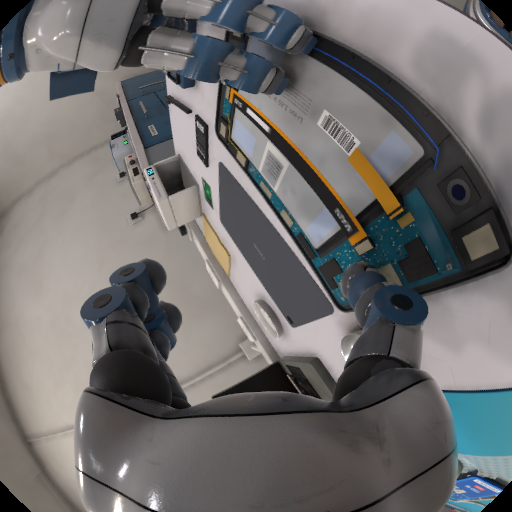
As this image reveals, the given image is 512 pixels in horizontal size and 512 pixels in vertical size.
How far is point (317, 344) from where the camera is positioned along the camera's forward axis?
10.39 inches

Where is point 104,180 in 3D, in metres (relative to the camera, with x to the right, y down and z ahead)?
(-1.060, -0.528, 1.094)

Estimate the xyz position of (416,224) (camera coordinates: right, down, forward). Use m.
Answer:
(0.080, -0.016, 0.080)

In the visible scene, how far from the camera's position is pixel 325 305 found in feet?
0.652

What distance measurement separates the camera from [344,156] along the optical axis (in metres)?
0.098

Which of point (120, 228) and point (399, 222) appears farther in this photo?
point (120, 228)

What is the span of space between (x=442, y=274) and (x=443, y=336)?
0.159 ft

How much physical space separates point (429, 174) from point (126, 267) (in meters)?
0.153

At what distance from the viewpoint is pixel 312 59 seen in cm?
7.3

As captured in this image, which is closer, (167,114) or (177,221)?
(177,221)

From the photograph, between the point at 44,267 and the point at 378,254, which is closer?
the point at 378,254

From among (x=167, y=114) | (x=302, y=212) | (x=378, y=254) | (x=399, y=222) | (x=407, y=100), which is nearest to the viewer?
(x=407, y=100)

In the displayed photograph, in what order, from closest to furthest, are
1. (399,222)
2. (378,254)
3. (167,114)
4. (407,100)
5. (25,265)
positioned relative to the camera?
1. (407,100)
2. (399,222)
3. (378,254)
4. (167,114)
5. (25,265)

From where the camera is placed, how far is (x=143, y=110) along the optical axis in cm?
58.8

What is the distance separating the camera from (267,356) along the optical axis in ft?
1.759

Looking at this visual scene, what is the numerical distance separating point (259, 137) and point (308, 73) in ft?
0.252

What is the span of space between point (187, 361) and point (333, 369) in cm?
75.2

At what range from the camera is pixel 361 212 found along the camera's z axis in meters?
0.110

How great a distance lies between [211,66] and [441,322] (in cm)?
18.6

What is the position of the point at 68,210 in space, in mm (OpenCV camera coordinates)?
(-1284, -312, 964)

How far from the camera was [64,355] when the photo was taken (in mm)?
654

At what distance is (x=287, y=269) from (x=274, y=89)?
0.187 metres

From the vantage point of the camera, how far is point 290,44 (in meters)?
0.062
